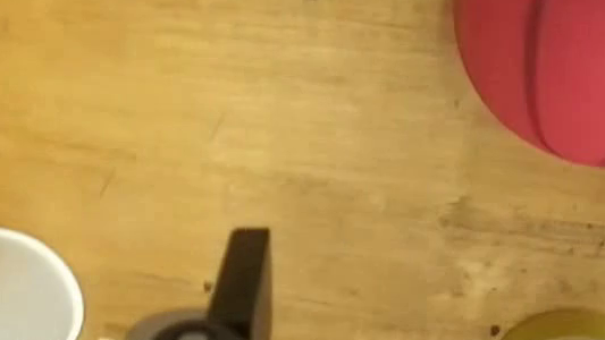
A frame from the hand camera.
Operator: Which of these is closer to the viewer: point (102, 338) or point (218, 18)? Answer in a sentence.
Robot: Looking at point (102, 338) and point (218, 18), what sits nearer the lens is point (218, 18).
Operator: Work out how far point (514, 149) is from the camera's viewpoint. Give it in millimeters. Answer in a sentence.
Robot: The picture puts point (514, 149) at a depth of 393 mm.
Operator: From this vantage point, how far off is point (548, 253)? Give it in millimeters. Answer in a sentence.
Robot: Point (548, 253) is at a depth of 412 mm.
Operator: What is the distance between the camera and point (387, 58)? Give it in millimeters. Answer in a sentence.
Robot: From the viewpoint of this photo, point (387, 58) is 385 mm away.
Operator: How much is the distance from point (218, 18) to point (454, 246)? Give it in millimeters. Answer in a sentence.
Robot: Measured in 3D, the distance from point (218, 18) to point (454, 246) is 162 mm.
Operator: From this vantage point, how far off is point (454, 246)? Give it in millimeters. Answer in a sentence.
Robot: The camera sees point (454, 246) at a depth of 419 mm.
